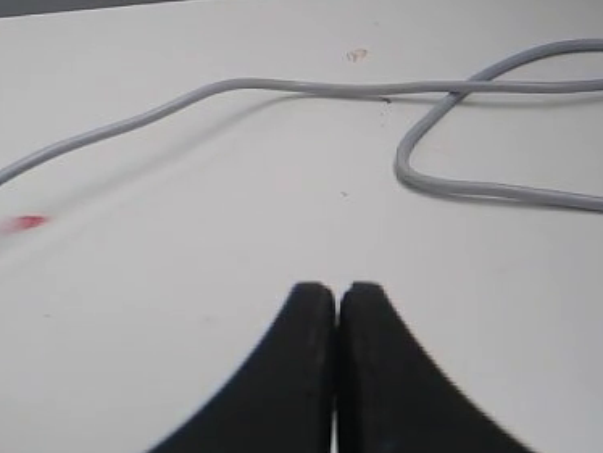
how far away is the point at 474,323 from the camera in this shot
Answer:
Roughly 0.345 metres from the viewpoint.
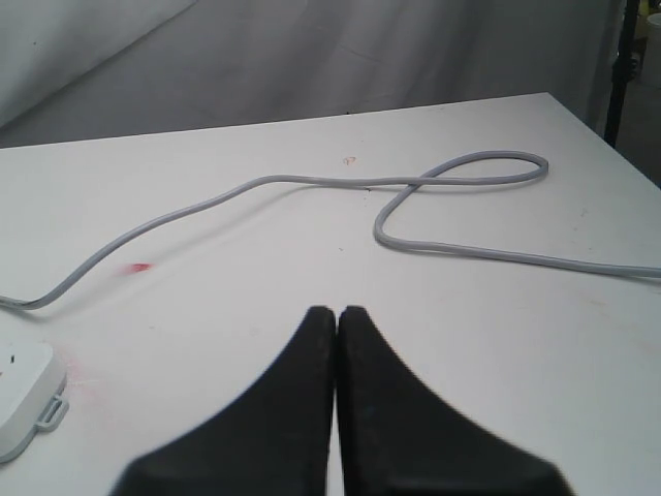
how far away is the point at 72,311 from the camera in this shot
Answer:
Roughly 0.389 metres from the viewpoint.
